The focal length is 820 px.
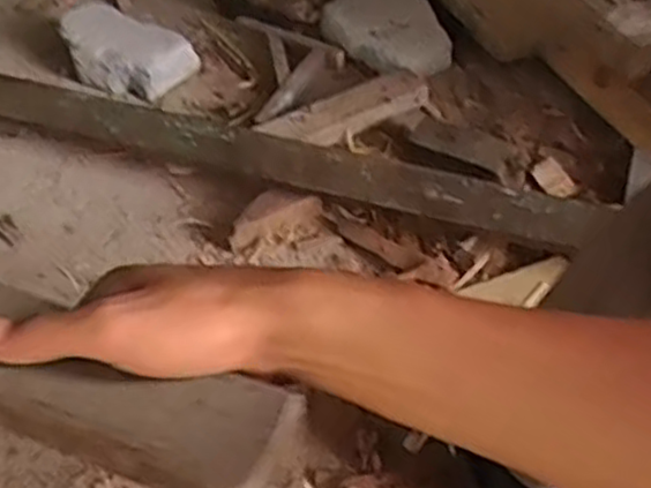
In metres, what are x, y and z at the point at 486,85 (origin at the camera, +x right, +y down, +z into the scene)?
(0.247, -0.243, 1.254)

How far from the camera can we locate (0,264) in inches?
40.92

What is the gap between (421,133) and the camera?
1.15m

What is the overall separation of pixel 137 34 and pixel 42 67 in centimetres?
18.3

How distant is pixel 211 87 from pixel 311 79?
157 mm

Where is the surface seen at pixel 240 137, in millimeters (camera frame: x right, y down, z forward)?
(-110, -137, 1057)

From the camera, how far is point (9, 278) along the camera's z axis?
3.361 ft

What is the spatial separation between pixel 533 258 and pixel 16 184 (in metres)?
0.71

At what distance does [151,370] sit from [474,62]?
104.2cm

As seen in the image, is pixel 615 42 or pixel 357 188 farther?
pixel 615 42

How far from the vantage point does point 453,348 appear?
325 mm

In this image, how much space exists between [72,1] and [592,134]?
902mm

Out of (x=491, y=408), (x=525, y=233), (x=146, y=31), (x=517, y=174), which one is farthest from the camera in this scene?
(x=146, y=31)

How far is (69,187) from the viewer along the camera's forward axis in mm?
1141

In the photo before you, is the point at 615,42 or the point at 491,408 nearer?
the point at 491,408

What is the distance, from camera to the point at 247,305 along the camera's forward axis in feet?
1.08

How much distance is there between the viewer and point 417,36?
130.2 cm

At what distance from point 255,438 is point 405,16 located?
1.11 meters

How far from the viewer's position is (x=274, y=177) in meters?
1.07

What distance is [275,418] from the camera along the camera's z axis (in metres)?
0.34

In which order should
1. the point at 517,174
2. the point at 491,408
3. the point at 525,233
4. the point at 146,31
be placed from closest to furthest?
the point at 491,408
the point at 525,233
the point at 517,174
the point at 146,31

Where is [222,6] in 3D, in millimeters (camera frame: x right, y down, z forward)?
(-172, -396, 1357)
